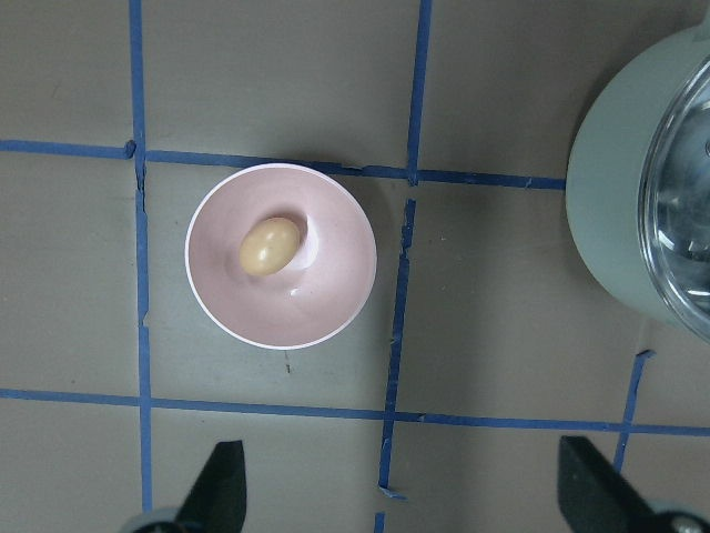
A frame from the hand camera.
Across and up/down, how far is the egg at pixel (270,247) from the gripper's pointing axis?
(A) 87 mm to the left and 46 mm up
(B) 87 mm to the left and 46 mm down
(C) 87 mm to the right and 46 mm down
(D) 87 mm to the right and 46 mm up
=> A
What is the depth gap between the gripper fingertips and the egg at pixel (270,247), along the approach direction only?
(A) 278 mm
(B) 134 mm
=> A
